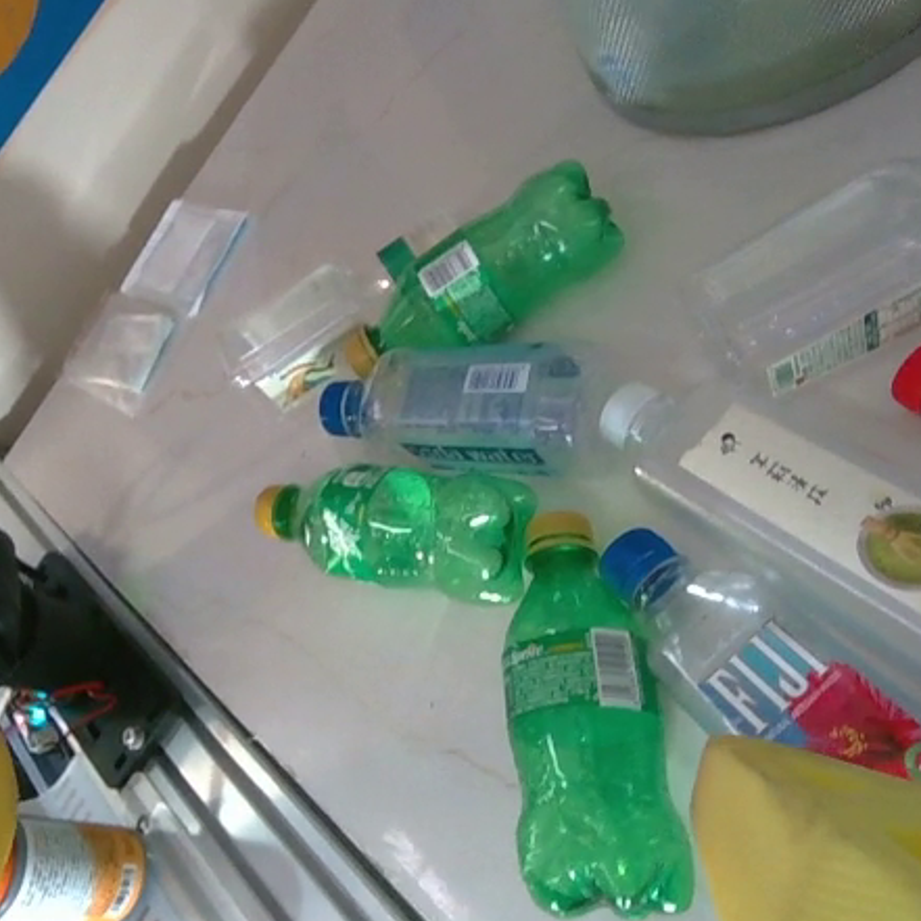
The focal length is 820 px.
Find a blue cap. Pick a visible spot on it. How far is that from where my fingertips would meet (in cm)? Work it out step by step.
Where the fingertips would meet: pixel (354, 773), depth ~ 9.4 cm
Blue cap: pixel (339, 402), depth ~ 46.3 cm
Ahead = object depth - fingertip depth = 46.3 - 9.4 = 36.9 cm
Right of the fingertips ~ -0.3 cm
Down from the fingertips ~ -7.8 cm
Straight-line distance = sqrt(ahead**2 + right**2 + down**2) = sqrt(36.9**2 + (-0.3)**2 + (-7.8)**2) = 37.7 cm
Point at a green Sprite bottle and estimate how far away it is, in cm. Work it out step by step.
Position in the image: (493, 272)
Opposite edges: (342, 342), (609, 212)
Size in pixels = sqrt((609 - 342)**2 + (342 - 212)**2) = 297 px
Actual size ~ 15.9 cm
Depth = focal length * actual size / size in pixels = 820 * 15.9 / 297 = 43.9 cm
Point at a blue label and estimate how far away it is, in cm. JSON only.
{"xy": [767, 677], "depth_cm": 28.0}
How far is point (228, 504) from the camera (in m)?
0.54
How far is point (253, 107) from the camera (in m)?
0.73
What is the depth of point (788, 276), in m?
0.34
